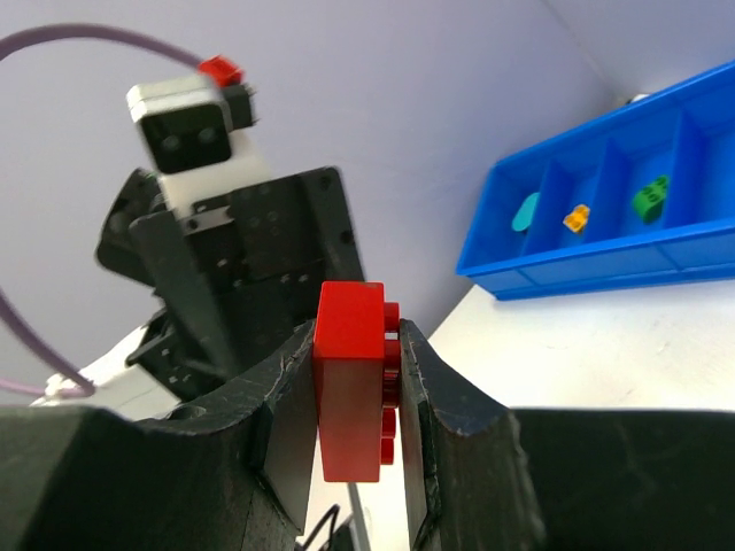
Tell me the distance from the viewpoint to the spot at pixel (697, 26). I need it in centimetres. Return JSON.

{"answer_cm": 45.8}

Need the closer of the spot at pixel (362, 363) and the spot at pixel (631, 48) to the camera. Return JSON.

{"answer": "spot at pixel (362, 363)"}

Tell me whether the spot at pixel (688, 214) is closer to the camera than the spot at pixel (131, 129). Return JSON.

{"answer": true}

i need the depth for the spot at pixel (668, 178)
I need it in centimetres. Return JSON.

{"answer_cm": 44.0}

How far away from the viewer does the spot at pixel (671, 67) sit? I need it in centimetres. Return JSON.

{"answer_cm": 54.0}

In the actual world, the spot at pixel (131, 129) is how far from the spot at pixel (362, 363)? I need it in centimetres. Return JSON.

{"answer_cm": 54.9}

